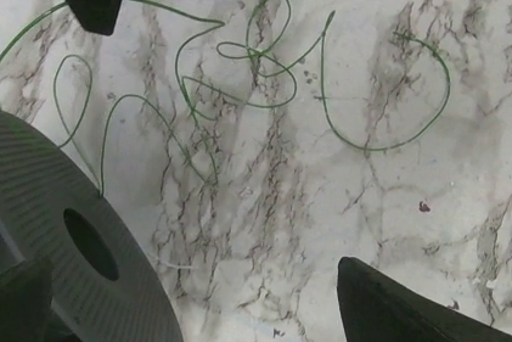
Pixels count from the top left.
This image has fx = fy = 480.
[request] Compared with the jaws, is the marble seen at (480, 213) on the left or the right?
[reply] For the marble seen at (480, 213), it's right.
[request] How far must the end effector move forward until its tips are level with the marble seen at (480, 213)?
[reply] Around 0.153 metres forward.
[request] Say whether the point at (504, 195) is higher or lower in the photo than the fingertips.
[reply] In the photo, the point at (504, 195) appears higher than the fingertips.
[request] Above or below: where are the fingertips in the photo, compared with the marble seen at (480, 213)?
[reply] In the photo, the fingertips are below the marble seen at (480, 213).
